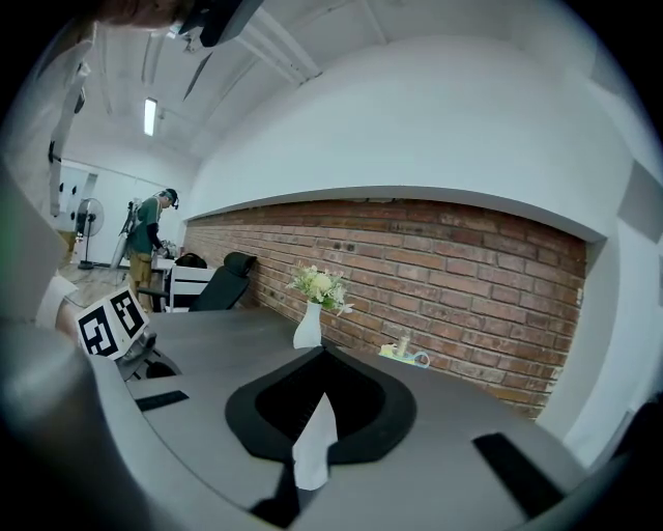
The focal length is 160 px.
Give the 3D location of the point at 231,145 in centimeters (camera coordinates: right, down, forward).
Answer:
(-131.3, -162.8, 153.7)

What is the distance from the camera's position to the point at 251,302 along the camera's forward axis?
105.2 cm

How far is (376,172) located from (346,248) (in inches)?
13.67

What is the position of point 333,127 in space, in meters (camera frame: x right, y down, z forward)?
(0.011, -0.772, 0.678)

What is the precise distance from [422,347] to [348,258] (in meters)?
0.480

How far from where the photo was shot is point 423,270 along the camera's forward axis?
1.789 feet

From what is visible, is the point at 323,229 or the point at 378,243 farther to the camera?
the point at 323,229

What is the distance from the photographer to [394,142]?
1.653 feet

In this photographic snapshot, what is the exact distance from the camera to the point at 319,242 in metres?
0.799

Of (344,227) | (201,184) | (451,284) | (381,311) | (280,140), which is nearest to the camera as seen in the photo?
(451,284)

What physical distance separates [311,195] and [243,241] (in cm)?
78.4

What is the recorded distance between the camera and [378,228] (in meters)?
0.649

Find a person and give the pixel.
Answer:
(146,236)

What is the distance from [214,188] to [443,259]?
233.2 centimetres

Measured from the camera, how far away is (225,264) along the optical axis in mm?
1056

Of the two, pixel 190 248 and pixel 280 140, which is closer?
pixel 280 140

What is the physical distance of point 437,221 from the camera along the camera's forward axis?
52.7 centimetres

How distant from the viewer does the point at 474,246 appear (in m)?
0.450
